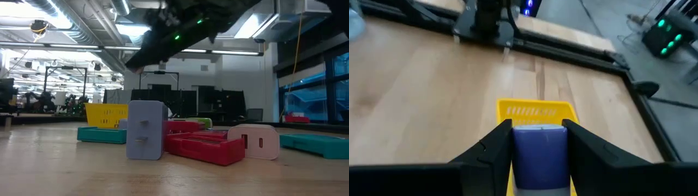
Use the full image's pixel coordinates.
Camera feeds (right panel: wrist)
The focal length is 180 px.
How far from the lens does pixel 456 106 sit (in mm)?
270

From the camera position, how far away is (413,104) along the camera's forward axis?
0.831 feet

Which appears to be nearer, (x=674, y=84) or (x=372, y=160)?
(x=372, y=160)

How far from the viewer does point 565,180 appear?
8.3 centimetres

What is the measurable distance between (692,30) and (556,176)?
11.484ft

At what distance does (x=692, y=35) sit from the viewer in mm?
2475

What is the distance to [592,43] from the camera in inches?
20.87

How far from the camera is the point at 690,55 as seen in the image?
3.106 meters

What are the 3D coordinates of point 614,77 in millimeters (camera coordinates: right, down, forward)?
(233, -52, 444)

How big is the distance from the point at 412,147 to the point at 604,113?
33.0cm

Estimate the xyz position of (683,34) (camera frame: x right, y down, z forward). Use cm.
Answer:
(227.9, -90.3, 248.2)

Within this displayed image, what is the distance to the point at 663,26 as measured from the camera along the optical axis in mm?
2703

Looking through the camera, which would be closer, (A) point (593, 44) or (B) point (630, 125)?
(B) point (630, 125)

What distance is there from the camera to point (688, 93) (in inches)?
88.27

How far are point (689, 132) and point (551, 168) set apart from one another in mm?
2362

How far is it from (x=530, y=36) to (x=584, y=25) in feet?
9.032

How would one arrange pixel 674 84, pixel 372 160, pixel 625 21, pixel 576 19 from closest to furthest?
pixel 372 160
pixel 674 84
pixel 576 19
pixel 625 21
